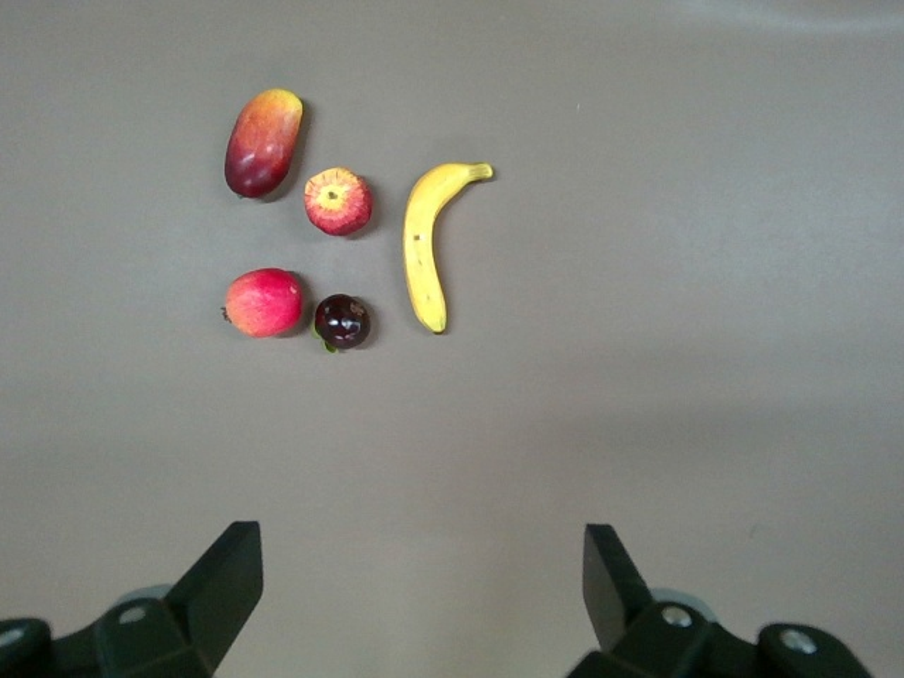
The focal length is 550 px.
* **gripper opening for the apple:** 6.9 centimeters
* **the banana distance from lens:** 58.9 centimeters
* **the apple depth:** 55.9 centimeters
